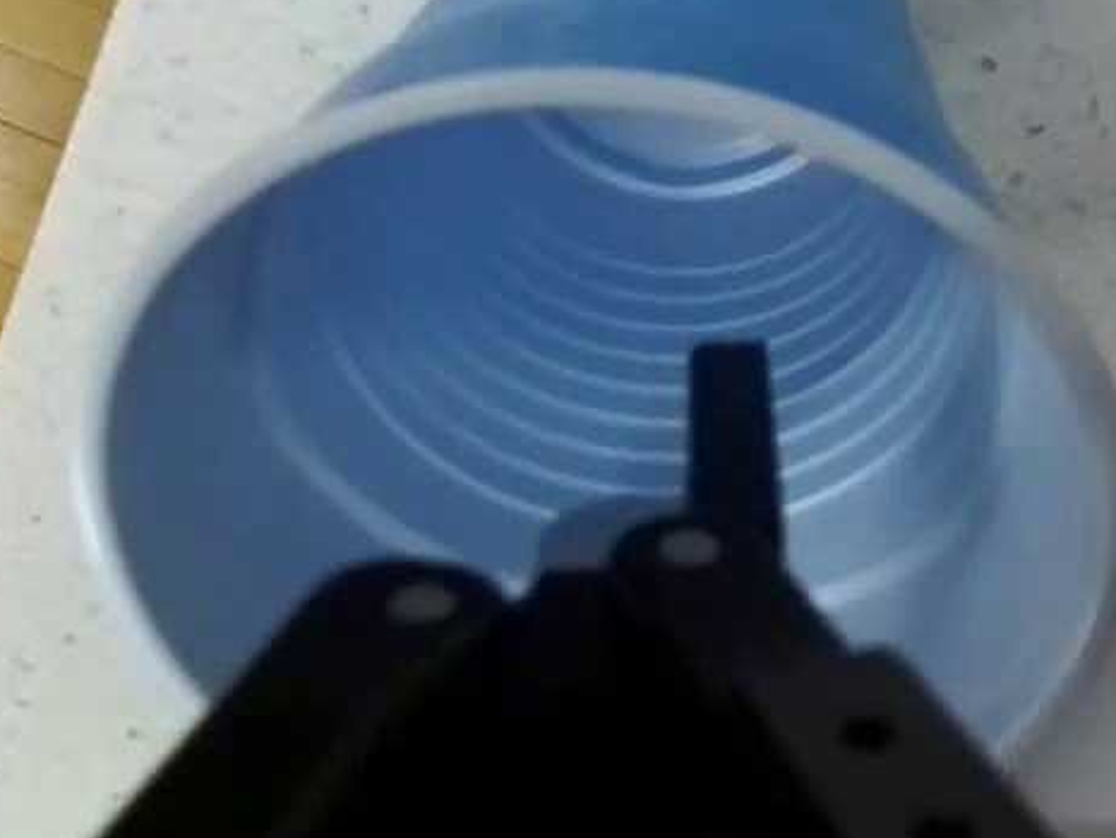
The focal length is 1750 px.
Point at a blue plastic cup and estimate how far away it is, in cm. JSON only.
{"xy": [634, 169], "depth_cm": 26.3}
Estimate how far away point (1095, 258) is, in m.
0.28
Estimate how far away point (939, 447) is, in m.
0.19
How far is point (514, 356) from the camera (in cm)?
22.6
